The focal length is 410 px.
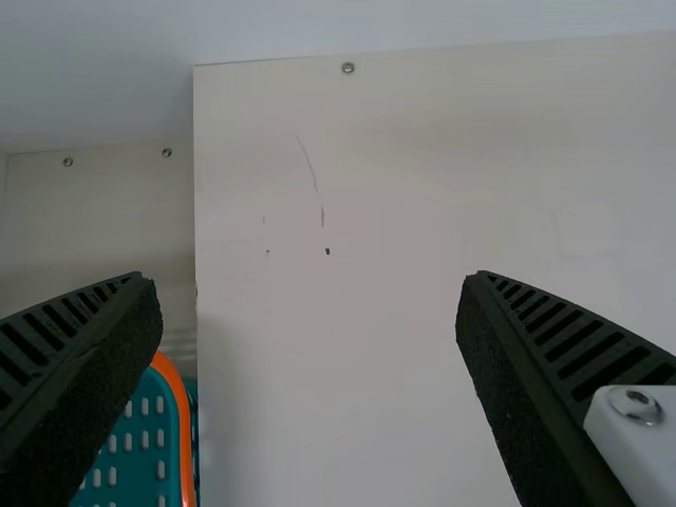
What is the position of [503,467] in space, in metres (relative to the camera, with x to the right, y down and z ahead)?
(0.145, 0.193, 0.358)

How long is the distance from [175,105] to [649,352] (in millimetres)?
567

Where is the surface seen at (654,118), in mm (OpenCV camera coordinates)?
(352, -143, 453)

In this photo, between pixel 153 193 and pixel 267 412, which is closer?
pixel 267 412

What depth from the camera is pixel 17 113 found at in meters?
0.52

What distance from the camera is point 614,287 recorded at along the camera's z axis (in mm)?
402

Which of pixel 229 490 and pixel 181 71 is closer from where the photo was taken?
pixel 229 490

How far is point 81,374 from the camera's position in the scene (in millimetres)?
77

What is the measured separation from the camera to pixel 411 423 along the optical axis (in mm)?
367

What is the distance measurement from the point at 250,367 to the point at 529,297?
324 mm

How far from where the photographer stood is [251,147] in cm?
44.0

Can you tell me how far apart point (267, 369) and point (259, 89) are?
0.990 feet

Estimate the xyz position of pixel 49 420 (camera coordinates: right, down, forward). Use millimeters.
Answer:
(-48, 29, 68)

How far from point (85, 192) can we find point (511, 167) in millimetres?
572

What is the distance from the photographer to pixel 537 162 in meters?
0.44

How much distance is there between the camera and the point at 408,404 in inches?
14.62

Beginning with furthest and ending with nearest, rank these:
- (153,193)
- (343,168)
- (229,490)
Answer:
(153,193) → (343,168) → (229,490)

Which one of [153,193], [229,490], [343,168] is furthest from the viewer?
[153,193]

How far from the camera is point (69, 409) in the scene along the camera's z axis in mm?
73

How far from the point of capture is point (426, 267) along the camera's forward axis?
40.6 centimetres

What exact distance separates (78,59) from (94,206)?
0.21 metres

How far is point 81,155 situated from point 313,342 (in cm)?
47.7

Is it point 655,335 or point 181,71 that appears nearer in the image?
point 655,335
